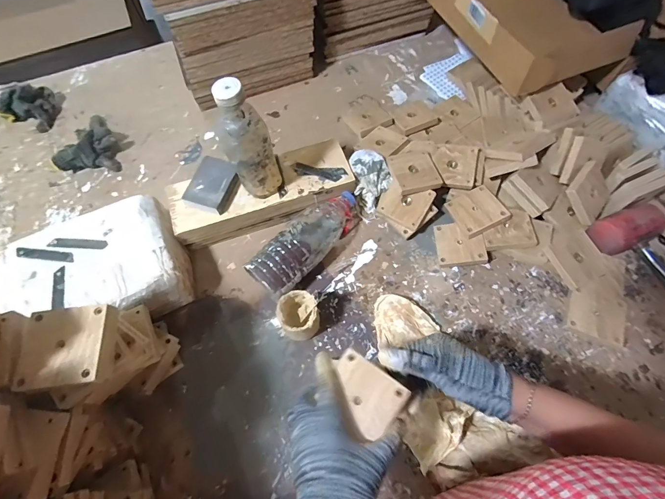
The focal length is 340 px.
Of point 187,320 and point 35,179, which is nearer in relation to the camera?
point 187,320

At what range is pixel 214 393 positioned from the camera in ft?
1.784

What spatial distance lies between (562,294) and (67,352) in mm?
724

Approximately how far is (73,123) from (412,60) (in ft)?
2.748

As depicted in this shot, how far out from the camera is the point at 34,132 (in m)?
0.770

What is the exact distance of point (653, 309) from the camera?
0.589 metres

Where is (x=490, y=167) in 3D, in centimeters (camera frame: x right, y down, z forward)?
(30.1, -15.7, 65.8)

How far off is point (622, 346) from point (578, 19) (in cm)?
69.6

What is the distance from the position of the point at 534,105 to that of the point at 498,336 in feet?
1.501

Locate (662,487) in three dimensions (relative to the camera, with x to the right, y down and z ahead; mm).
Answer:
(189, 136, 197)

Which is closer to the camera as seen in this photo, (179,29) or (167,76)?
(179,29)

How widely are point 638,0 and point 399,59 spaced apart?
1.564 feet

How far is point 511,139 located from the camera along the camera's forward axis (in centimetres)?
66.6

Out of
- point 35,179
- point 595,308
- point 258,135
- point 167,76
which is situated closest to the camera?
point 258,135

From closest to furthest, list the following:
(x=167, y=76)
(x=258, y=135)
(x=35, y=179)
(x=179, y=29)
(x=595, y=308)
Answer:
1. (x=258, y=135)
2. (x=595, y=308)
3. (x=179, y=29)
4. (x=35, y=179)
5. (x=167, y=76)

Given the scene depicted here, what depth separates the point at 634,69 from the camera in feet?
2.326

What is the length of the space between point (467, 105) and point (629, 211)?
0.383m

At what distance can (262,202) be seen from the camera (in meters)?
0.618

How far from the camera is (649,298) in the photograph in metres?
0.600

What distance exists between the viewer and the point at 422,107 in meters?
0.783

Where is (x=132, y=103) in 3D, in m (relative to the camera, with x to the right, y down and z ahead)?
(-0.482, -0.351, 0.820)

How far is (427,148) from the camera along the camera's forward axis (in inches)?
27.24

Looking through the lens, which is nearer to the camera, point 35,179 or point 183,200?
point 183,200
